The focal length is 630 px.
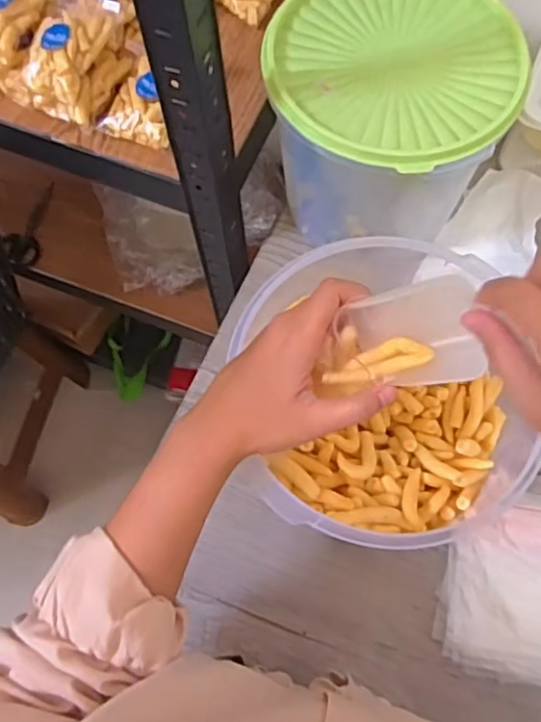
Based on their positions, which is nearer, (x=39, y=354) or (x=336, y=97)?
(x=336, y=97)

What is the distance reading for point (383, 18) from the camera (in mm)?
533

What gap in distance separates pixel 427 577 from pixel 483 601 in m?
0.048

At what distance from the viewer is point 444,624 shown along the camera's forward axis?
0.502 m

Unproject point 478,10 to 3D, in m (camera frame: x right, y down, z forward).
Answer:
(0.175, -0.293, 0.528)

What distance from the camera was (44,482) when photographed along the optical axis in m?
1.441

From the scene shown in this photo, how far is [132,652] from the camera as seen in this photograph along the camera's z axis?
33.2 cm

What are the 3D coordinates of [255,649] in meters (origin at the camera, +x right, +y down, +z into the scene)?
(-0.012, 0.238, 0.512)

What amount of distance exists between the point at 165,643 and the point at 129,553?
0.178ft

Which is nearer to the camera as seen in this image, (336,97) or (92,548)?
(92,548)

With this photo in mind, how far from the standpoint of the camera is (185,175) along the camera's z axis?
0.557m

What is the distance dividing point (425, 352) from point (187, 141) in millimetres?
290

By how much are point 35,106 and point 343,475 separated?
0.451 m

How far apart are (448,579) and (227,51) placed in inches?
21.41

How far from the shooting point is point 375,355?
1.159 ft

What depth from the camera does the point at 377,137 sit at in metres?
0.480

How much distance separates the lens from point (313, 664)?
0.511 m

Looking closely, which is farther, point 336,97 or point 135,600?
point 336,97

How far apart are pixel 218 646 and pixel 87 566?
204 mm

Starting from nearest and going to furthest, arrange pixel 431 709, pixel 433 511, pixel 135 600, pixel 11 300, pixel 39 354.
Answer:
pixel 135 600 < pixel 433 511 < pixel 431 709 < pixel 11 300 < pixel 39 354

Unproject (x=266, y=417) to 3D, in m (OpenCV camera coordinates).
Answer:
(-0.002, 0.032, 0.351)

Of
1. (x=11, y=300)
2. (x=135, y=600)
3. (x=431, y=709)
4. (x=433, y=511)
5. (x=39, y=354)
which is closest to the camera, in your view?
(x=135, y=600)

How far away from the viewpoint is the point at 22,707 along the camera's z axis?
319mm
